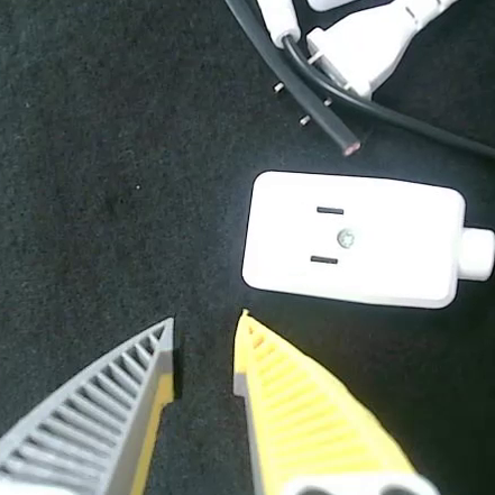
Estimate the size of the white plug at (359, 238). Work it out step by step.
Actual size ~ 5.6 cm
Edges: (249, 225), (494, 255)
Size in the image = sqrt((494 - 249)**2 + (255 - 225)**2) = 247 px
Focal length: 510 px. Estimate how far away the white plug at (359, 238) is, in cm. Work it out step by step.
Depth = focal length * actual size / size in the image = 510 * 5.6 / 247 = 11.6 cm
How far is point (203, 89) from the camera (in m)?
0.157
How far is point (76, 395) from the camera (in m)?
0.098
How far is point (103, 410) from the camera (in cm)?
9.6
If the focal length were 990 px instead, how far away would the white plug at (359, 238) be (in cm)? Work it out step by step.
Depth = focal length * actual size / size in the image = 990 * 5.6 / 247 = 22.4 cm
